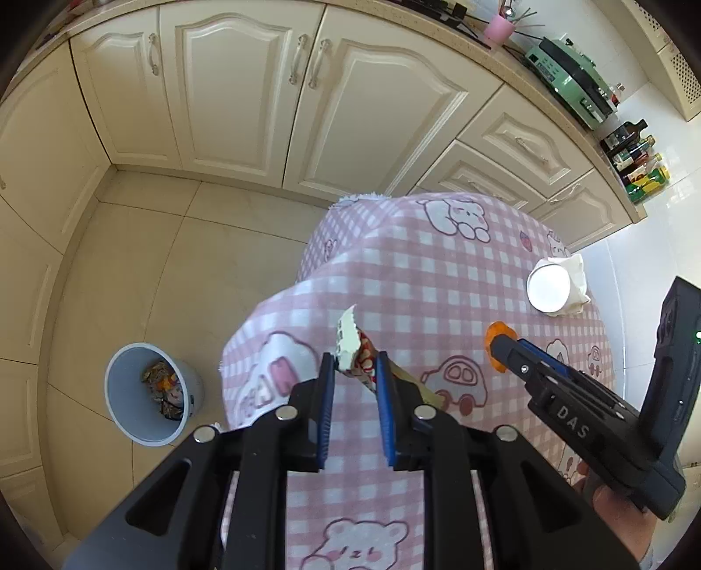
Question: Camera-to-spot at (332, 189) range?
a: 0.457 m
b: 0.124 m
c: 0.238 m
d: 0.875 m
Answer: d

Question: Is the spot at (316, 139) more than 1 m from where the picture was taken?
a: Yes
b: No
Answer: b

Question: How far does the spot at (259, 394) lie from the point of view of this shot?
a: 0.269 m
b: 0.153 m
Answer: b

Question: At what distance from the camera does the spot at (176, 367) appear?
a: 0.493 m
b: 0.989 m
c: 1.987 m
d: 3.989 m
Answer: a

